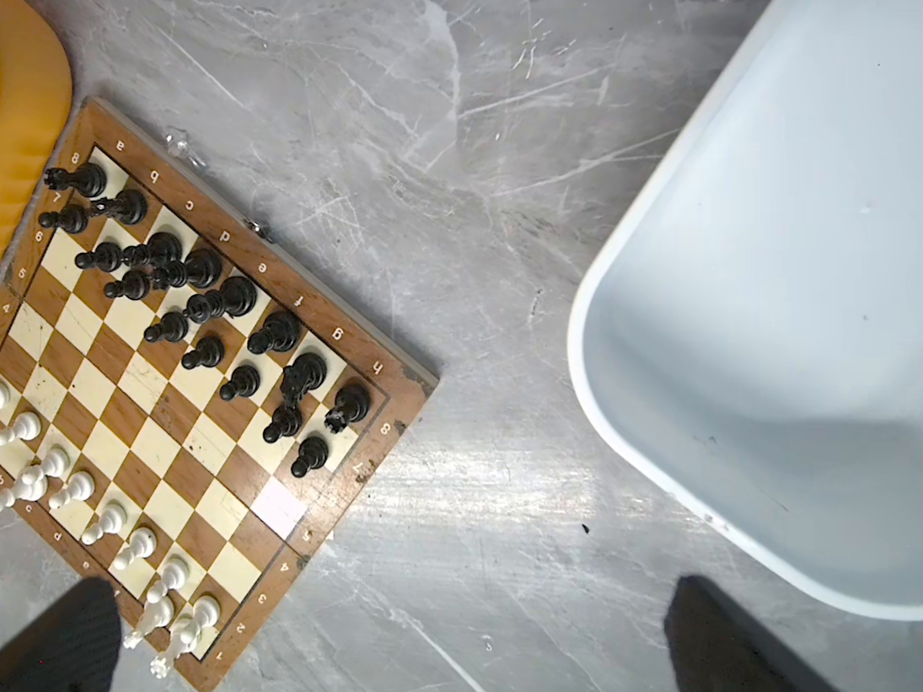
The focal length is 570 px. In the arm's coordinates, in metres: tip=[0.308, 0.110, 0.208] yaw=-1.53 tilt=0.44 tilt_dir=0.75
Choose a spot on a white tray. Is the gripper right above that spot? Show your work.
White tray: pixel (913, 232)
Where the gripper would land: (500, 335)
Offset right in the picture: about 0.162 m
Offset up in the picture: about 0.049 m
Picture right, in the arm's axes = (cos(yaw), sin(yaw)) = (cos(-1.53), sin(-1.53)) = (0.041, -0.999)
Picture up, in the arm's axes = (-sin(yaw), cos(yaw)) = (0.999, 0.041)
Move = offset right * picture right + offset up * picture up = 0.162 * (0.041, -0.999) + 0.049 * (0.999, 0.041) = (0.056, -0.160) m
New position = tip + move = (0.308, 0.110) + (0.056, -0.160) = (0.364, -0.050) m
Length of the move = sqrt(0.056^2 + (-0.160)^2) = 0.170 m
Lined up (within 0.02 m)? 0.170 >= 0.02, so no
